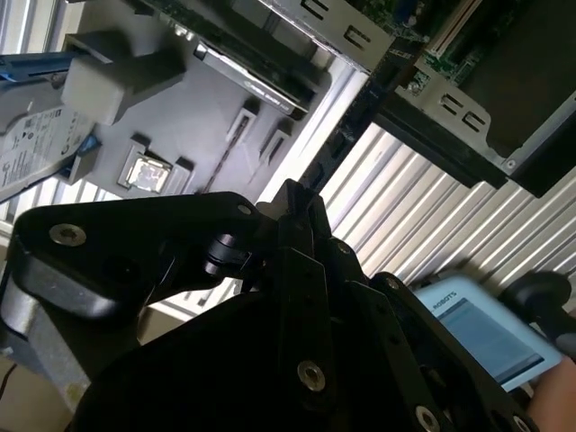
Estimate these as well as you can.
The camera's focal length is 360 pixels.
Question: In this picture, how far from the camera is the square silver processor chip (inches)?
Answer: 13.7 in

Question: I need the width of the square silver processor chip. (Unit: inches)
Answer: 1.3 in

